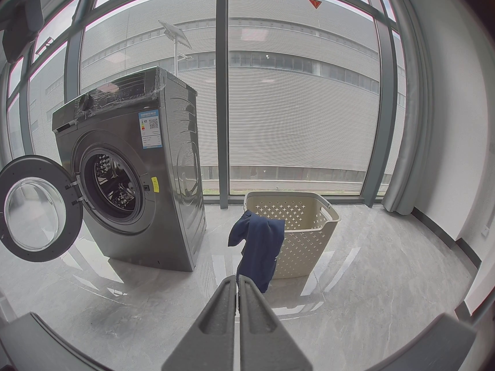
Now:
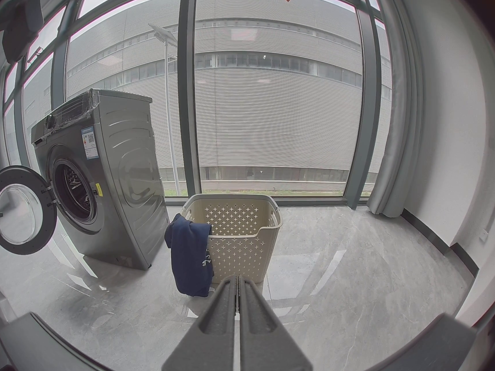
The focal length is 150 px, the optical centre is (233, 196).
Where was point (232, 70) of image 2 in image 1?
[267, 71]
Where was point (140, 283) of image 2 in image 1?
[187, 286]
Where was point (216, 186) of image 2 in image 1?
[245, 184]
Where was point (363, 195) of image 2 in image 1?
[378, 194]
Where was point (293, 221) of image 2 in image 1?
hidden
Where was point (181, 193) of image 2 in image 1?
[209, 191]
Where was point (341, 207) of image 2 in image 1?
[359, 205]
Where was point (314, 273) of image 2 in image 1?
[350, 264]
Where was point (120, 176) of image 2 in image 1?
[178, 170]
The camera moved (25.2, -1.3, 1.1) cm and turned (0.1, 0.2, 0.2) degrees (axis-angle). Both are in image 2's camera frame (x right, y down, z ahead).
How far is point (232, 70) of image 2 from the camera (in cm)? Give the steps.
In image 1: (267, 71)
Lens distortion: too large to triangulate
Depth by eye ≈ 89.5 cm
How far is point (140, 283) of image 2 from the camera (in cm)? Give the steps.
In image 1: (187, 286)
Lens distortion: too large to triangulate
Depth by eye ≈ 62.4 cm
